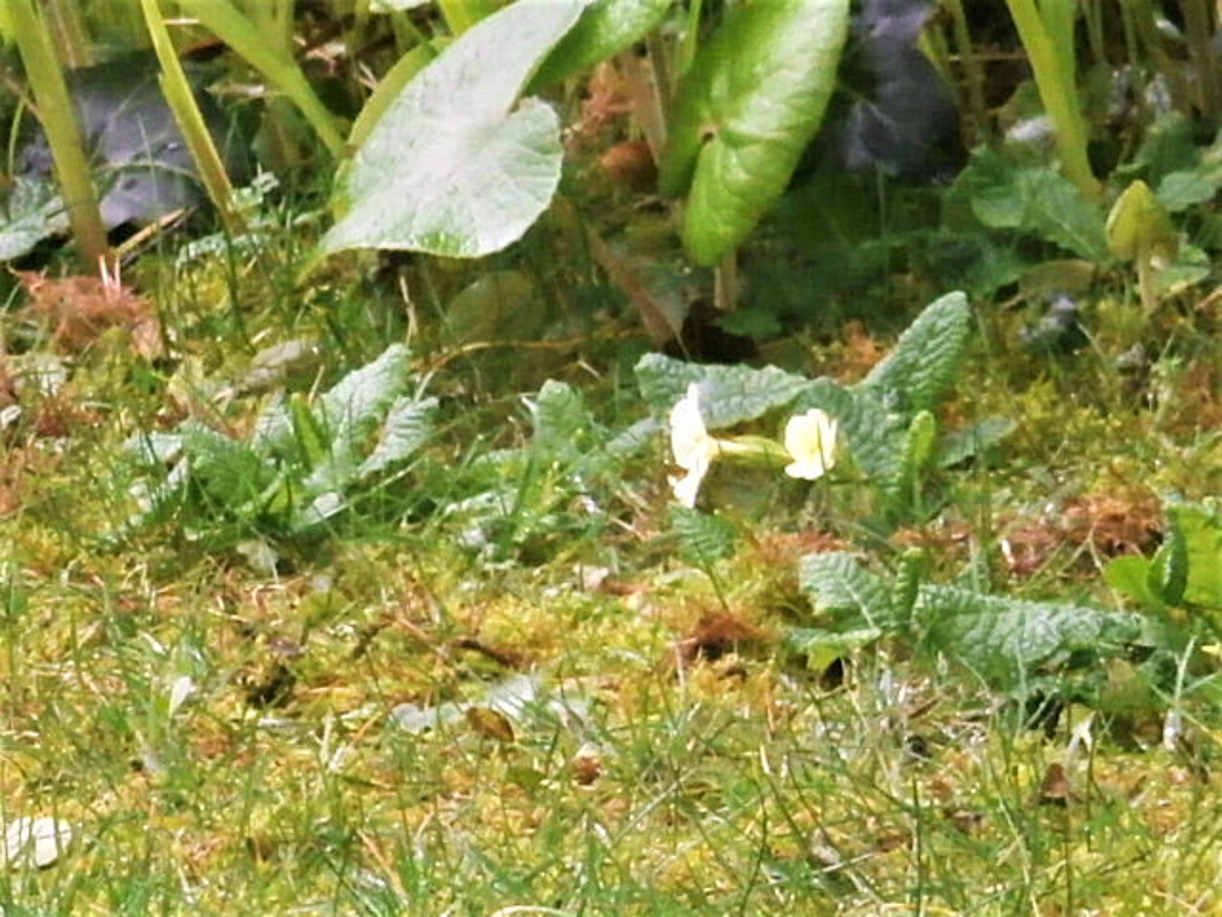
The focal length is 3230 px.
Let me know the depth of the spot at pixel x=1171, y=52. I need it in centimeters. 108.3 centimetres.
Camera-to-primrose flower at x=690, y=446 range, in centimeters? 85.9 centimetres.
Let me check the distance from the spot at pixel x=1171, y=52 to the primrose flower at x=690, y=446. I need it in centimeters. 30.9 centimetres.
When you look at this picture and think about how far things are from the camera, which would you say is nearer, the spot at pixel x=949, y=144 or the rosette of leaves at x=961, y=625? The rosette of leaves at x=961, y=625.
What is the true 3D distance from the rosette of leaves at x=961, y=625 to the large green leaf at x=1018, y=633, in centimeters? 1.4 centimetres.
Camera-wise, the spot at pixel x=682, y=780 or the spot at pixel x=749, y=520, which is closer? The spot at pixel x=682, y=780.
